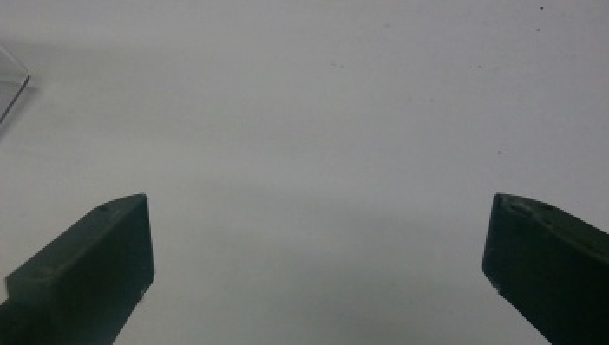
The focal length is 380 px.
1. Estimate how far from the lens the spot at pixel x=165, y=304 is.
Approximately 158 millimeters.
2. What's the depth to the spot at pixel x=320, y=84?
230 millimeters, roughly.
3. Quick one: the spot at pixel x=132, y=321 nearer the lens than the spot at pixel x=82, y=267?
No.
